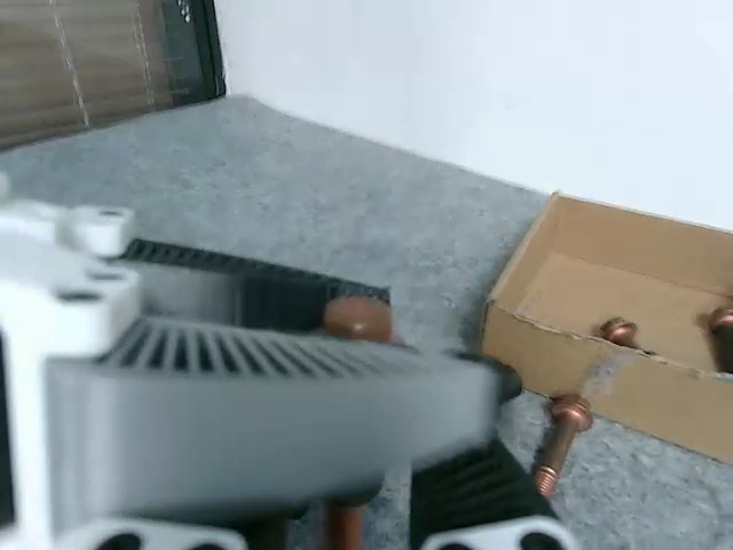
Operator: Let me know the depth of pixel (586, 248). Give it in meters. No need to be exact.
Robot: 0.38 m
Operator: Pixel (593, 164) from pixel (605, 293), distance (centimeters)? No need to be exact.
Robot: 15 cm
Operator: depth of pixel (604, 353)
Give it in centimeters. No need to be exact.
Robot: 24 cm
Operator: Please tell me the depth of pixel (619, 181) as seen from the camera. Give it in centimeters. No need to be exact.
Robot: 45 cm
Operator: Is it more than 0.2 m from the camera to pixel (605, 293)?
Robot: yep
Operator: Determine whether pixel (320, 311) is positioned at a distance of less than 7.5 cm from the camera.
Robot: nope
